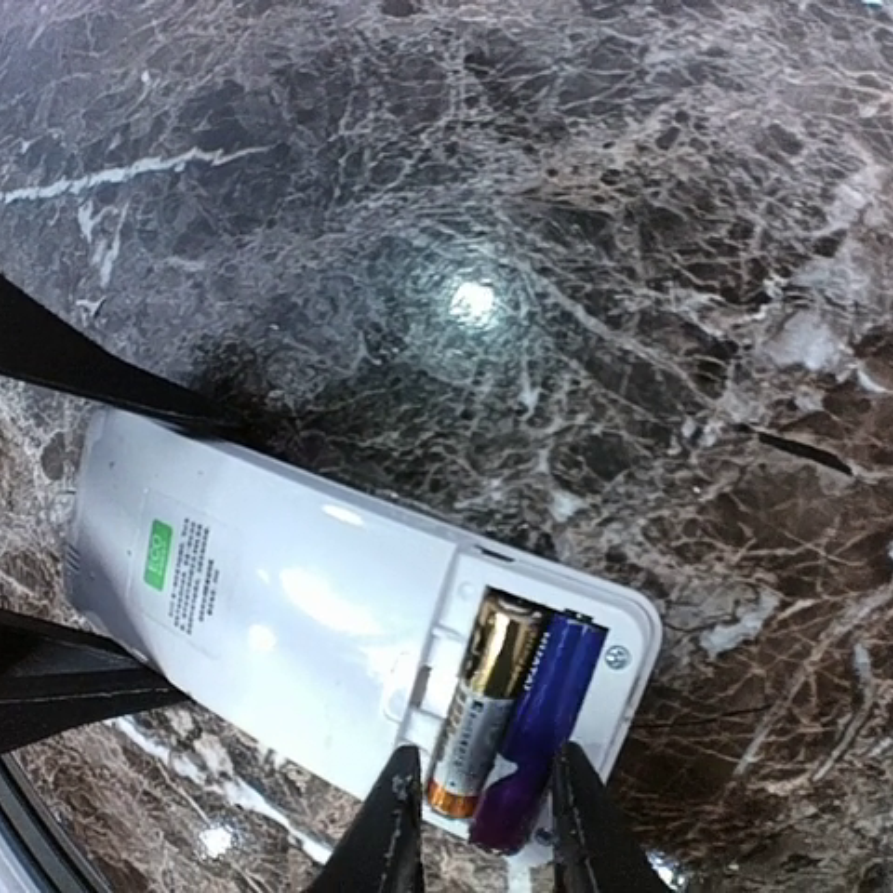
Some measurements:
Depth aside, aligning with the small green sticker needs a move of 71 millimeters left and 16 millimeters up.
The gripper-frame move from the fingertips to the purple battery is 9 millimeters right, 6 millimeters up and 6 millimeters forward.
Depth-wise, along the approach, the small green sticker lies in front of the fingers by 43 millimeters.
